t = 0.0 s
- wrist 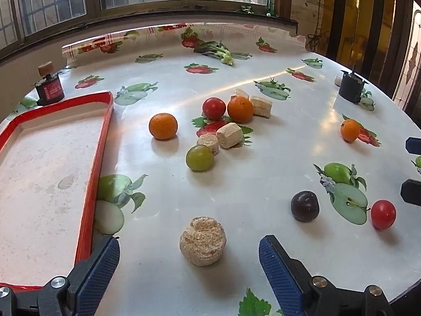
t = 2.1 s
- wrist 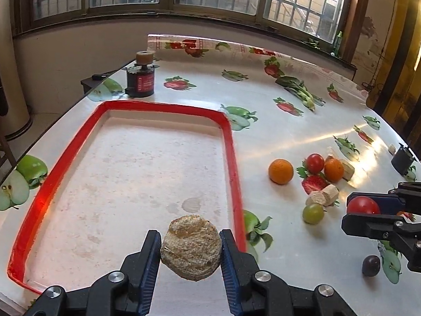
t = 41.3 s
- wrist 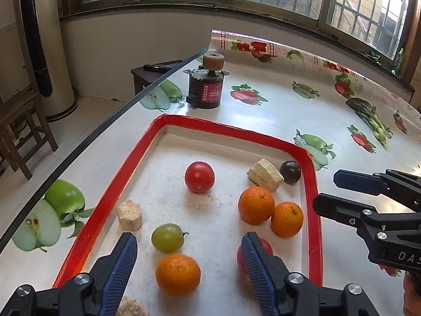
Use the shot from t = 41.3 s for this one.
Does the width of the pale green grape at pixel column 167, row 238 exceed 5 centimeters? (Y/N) N
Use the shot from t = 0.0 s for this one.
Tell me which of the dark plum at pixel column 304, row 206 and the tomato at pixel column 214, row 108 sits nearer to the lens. In the depth comparison of the dark plum at pixel column 304, row 206 and the tomato at pixel column 214, row 108, the closer one is the dark plum.
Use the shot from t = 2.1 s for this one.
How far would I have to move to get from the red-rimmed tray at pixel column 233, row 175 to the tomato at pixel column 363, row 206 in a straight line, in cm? Taking depth into account, the red-rimmed tray at pixel column 233, row 175 and the tomato at pixel column 363, row 206 are 14.9 centimeters apart.
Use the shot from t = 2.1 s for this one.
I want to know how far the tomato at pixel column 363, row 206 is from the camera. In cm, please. The tomato at pixel column 363, row 206 lies at roughly 13.1 centimeters from the camera.
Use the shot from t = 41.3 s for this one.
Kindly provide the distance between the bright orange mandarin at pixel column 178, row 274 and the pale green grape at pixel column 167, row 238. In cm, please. The distance of the bright orange mandarin at pixel column 178, row 274 from the pale green grape at pixel column 167, row 238 is about 3.6 centimeters.
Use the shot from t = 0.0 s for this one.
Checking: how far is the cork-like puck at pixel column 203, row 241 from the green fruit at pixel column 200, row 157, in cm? Going straight from the cork-like puck at pixel column 203, row 241 to the green fruit at pixel column 200, row 157 covers 9.4 centimeters.
